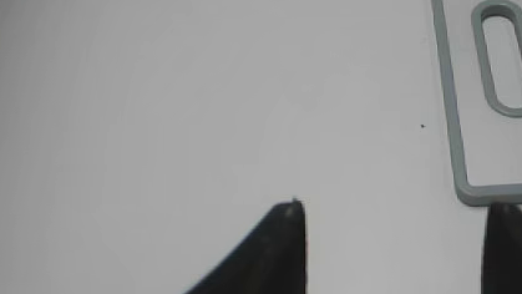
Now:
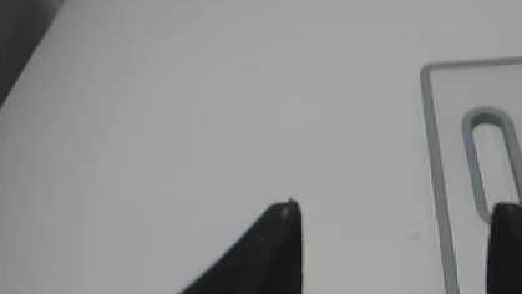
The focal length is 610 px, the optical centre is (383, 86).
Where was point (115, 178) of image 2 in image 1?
[116, 72]
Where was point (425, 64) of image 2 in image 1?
out of view
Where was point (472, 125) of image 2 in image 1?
[482, 18]
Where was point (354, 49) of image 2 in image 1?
out of view
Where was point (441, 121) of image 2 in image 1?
[450, 14]
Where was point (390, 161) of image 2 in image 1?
[397, 54]
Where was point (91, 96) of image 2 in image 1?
out of view
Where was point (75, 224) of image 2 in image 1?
[78, 116]
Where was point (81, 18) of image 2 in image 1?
out of view
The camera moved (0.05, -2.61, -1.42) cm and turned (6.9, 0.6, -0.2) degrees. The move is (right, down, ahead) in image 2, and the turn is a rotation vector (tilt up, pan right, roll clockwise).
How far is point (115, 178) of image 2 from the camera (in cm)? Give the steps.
In image 1: (116, 72)
Lens distortion: small
With the camera's turn undone = (116, 72) rotated by (-6.9, -0.6, 0.2) degrees = (107, 145)
Disparity in y = 145 − 178 = -33 px
Pixels from centre = 145 − 86 = 59 px
Depth = (focal length × move down − pixels from centre × move ahead) / disparity = (610 × (-2.61) − 59 × (-1.42)) / (-33) = (-1592.1 − (-83.78)) / (-33) = -1508.32 / (-33) = 45.7 cm
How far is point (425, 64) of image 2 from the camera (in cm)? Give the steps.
In image 1: out of view, so can't triangulate
Depth ≈ 53.7 cm
